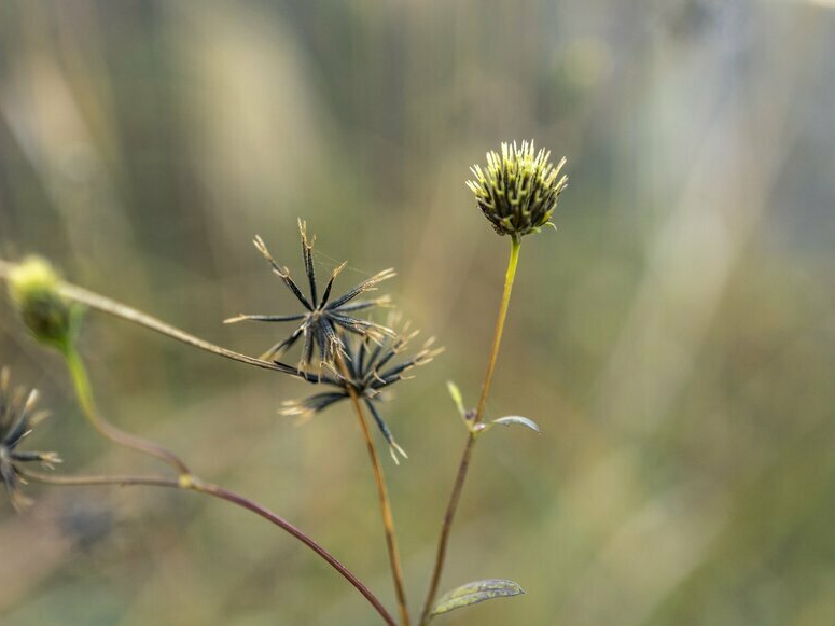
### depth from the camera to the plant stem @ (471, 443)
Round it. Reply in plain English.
The scene depth at the plant stem @ (471, 443) is 0.17 m.

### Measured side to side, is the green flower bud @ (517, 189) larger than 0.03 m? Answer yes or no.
No

